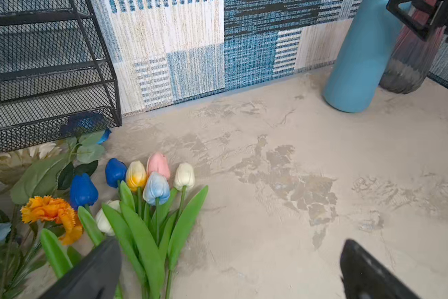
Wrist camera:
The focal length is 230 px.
Input: Swiping the orange marigold away from the gripper: right or left, from the camera's view?
Output: left
Input: If the camera swivels sideways, in which direction, left or right, does the orange marigold get centred before it is lost?
Output: left
